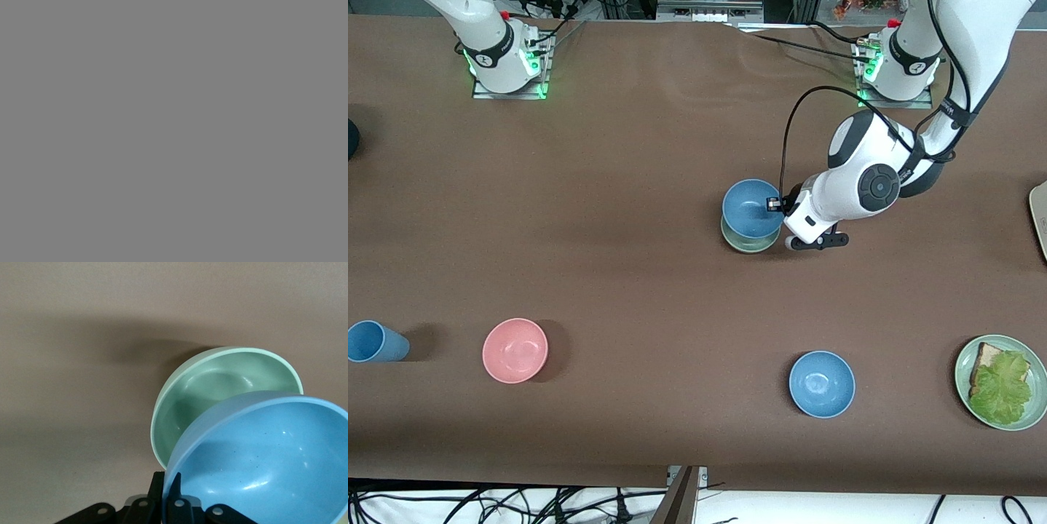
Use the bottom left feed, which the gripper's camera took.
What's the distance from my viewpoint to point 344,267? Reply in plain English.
I'd estimate 8.4in.
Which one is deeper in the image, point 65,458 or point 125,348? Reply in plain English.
I'd go with point 65,458.
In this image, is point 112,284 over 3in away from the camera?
yes
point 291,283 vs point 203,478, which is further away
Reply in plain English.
It's point 291,283.
